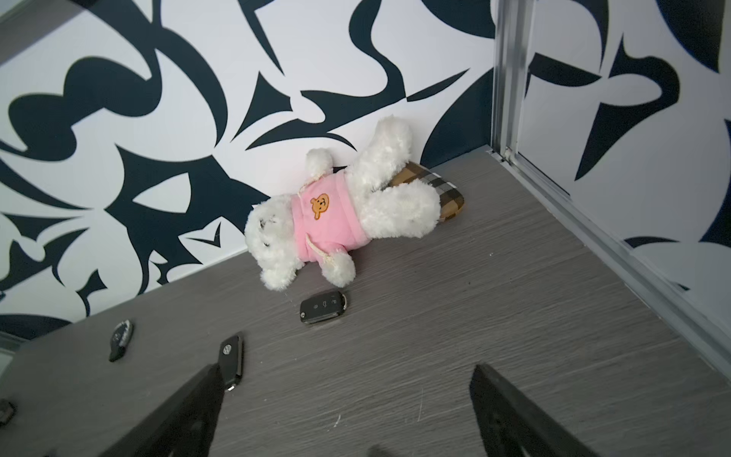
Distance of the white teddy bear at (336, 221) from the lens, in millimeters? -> About 381 millimeters
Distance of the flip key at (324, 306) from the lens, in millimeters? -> About 370 millimeters
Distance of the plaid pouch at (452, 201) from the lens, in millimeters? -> About 388 millimeters
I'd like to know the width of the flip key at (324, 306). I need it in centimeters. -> About 3.9 centimeters
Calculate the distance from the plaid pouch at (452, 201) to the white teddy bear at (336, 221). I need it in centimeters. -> About 17.9 centimeters
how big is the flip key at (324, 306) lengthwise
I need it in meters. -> About 0.072 meters
